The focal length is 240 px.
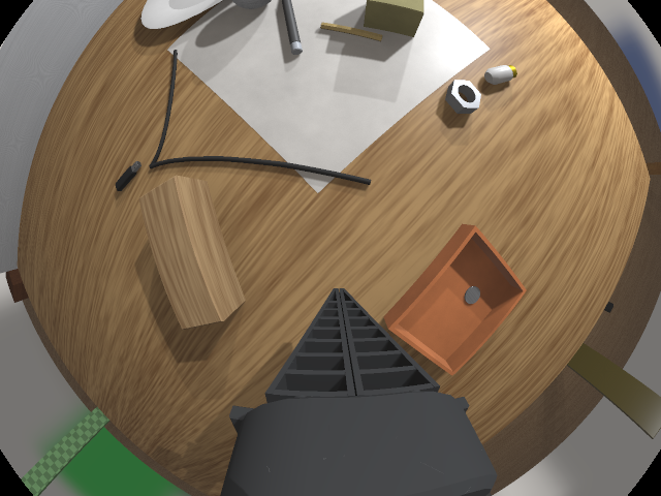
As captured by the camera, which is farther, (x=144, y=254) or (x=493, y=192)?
(x=144, y=254)

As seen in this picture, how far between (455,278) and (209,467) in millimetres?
568

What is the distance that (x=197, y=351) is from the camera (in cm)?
24.8

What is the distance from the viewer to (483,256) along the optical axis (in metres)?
0.214

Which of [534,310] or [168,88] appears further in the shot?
[534,310]

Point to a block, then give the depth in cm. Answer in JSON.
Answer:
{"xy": [190, 252], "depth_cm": 17.1}

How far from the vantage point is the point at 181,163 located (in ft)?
0.705

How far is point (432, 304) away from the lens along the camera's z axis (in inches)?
8.79

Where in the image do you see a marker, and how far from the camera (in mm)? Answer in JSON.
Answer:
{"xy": [291, 27], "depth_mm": 177}

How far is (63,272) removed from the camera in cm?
25.0

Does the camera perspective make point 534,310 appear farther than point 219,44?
Yes

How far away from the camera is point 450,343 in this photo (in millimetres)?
229

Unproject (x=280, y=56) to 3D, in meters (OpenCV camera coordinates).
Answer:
(-0.053, -0.202, 0.193)

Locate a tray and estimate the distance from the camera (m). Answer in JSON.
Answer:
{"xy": [448, 306], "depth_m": 0.223}

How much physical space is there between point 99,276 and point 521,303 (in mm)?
581

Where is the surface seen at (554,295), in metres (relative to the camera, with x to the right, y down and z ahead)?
(0.299, 0.063, 0.219)

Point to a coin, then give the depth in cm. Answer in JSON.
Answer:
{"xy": [472, 295], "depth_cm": 21.8}

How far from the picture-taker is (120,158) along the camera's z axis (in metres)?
0.216

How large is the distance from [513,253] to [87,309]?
639 millimetres

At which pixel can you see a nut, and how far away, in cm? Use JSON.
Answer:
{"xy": [467, 92], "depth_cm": 18.5}

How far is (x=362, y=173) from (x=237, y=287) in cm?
16.2

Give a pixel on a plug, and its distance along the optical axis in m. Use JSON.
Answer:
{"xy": [127, 176], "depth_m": 0.209}

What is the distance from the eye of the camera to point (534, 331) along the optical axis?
22.8cm
